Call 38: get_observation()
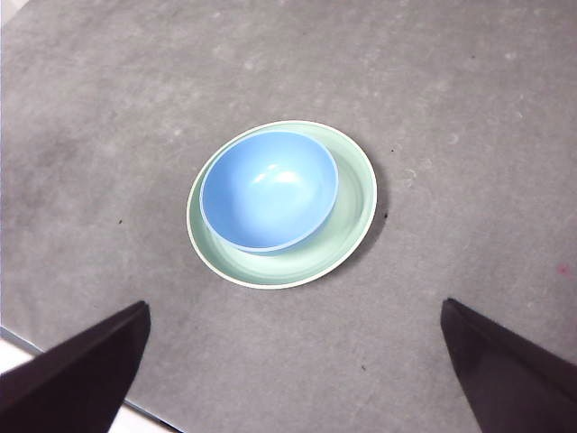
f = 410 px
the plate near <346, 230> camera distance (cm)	41.5
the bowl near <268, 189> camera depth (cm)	45.4
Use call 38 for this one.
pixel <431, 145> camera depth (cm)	44.4
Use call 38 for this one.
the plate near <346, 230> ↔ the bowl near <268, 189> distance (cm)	10.2
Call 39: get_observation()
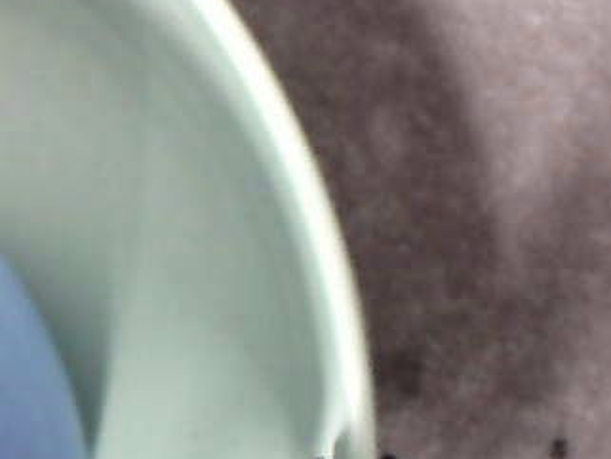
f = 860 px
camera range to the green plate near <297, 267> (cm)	12.4
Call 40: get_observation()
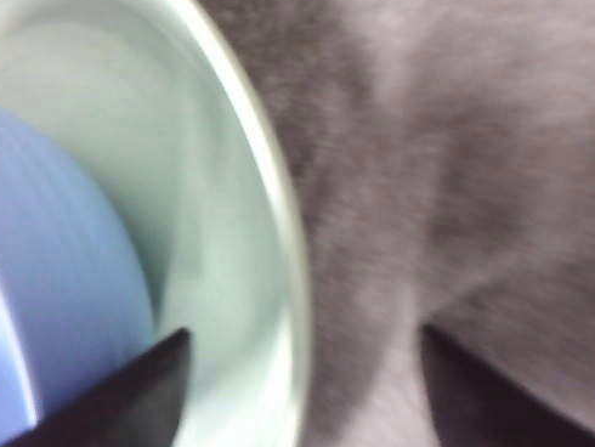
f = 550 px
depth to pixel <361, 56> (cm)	11.5
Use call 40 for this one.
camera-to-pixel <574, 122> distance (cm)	9.8
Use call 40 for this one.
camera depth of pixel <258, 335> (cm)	13.6
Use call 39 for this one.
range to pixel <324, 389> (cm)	12.3
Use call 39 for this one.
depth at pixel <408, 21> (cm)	12.9
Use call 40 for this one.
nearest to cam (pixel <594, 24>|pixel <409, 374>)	pixel <594, 24>
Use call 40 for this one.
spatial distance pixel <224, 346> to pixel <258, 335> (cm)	1.2
